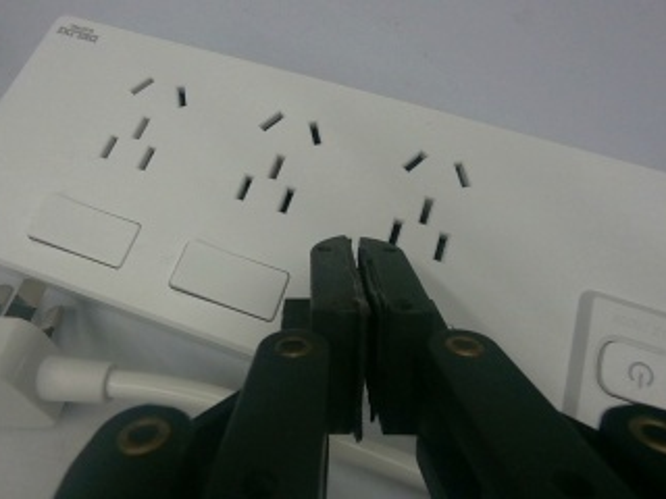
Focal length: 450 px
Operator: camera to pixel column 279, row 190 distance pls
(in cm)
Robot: 12.7 centimeters
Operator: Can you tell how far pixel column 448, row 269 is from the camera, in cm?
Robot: 11.9 centimeters
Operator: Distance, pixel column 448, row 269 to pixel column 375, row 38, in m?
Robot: 0.105 meters
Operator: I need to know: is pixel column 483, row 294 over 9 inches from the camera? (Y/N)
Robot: N
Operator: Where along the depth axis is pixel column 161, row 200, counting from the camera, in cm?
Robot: 12.5 centimeters
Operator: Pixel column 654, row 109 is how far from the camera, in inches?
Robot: 6.5 inches
